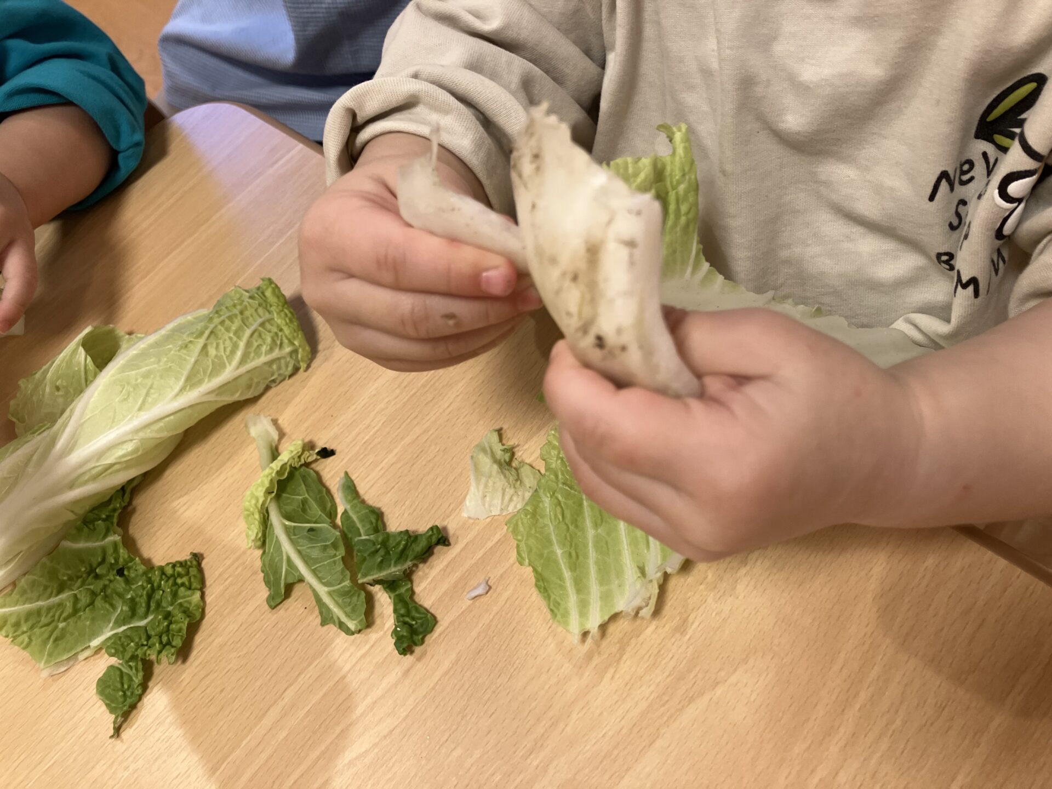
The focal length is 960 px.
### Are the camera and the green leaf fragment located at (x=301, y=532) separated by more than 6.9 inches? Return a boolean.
true

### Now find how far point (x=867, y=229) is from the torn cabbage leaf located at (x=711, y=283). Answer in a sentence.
Point (x=867, y=229) lies at a distance from the torn cabbage leaf located at (x=711, y=283) of about 2 inches.

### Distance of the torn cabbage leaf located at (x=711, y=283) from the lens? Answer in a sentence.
The camera's distance to the torn cabbage leaf located at (x=711, y=283) comes out to 11 inches.

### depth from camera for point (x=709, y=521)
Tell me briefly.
Point (x=709, y=521) appears at a camera distance of 7 inches.

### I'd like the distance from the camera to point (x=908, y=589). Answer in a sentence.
From where the picture was taken, point (x=908, y=589) is about 10 inches away.

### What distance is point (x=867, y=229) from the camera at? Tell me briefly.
From the lens, point (x=867, y=229) is about 11 inches away.

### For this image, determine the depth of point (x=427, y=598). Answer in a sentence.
In this image, the depth of point (x=427, y=598) is roughly 11 inches.

